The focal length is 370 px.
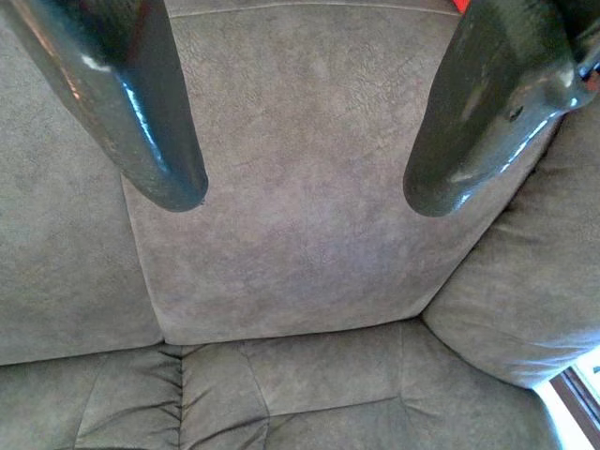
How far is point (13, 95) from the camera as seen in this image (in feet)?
0.988

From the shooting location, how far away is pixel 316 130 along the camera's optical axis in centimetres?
35.4

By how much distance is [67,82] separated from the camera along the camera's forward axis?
0.177 feet

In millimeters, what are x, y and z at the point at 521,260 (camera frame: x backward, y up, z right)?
(-496, -50, 297)

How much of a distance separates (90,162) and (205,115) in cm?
12.5

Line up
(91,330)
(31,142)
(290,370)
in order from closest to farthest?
1. (31,142)
2. (91,330)
3. (290,370)

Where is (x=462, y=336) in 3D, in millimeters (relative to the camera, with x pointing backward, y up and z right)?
(-643, -198, 281)

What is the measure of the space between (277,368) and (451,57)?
2.041ft

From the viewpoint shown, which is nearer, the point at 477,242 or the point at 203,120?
the point at 203,120

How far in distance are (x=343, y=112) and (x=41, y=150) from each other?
0.278m

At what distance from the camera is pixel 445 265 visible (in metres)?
0.567

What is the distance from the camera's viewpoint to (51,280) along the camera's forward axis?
1.425 feet

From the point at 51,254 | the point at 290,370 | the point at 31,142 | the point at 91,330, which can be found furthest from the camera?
the point at 290,370

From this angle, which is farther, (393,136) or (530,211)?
(530,211)

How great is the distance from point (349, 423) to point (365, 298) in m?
0.210

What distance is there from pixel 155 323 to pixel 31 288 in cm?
18.8

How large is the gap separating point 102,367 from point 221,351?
0.620ft

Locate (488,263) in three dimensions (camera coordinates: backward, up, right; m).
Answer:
(-0.541, -0.060, 0.275)

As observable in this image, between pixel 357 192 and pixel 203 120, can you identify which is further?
pixel 357 192

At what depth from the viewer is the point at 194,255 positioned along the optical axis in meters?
0.446

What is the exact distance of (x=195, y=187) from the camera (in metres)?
0.089

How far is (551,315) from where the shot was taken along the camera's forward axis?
1.709 ft

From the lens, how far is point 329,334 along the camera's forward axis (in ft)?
2.164
